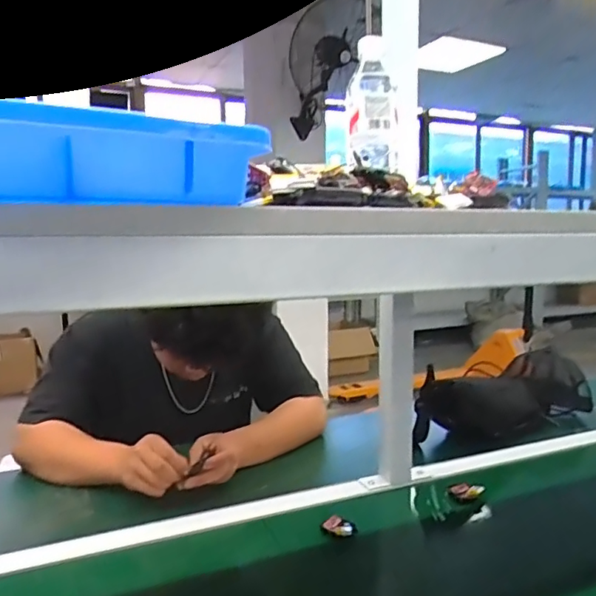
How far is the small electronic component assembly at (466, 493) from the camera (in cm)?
84.8
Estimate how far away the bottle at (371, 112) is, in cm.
68.6
